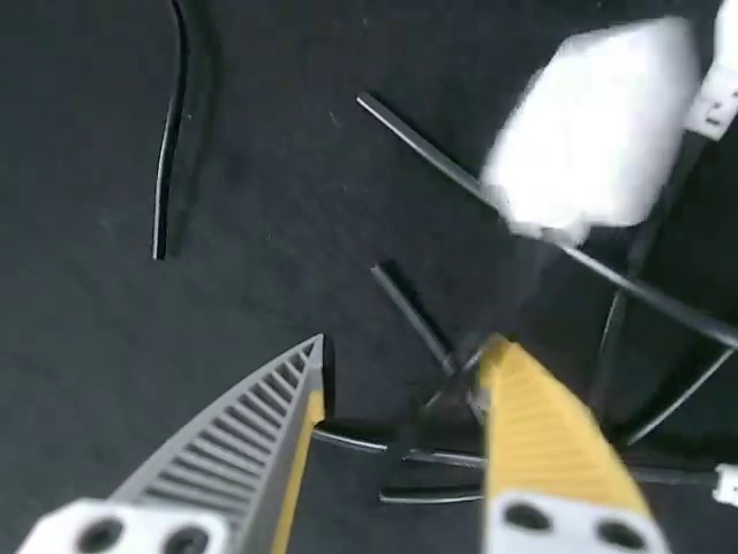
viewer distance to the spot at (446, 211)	17 centimetres
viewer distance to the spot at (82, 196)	23 centimetres
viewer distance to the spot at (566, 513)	7 centimetres
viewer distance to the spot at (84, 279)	23 centimetres
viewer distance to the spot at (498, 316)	16 centimetres
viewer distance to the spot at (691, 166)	14 centimetres
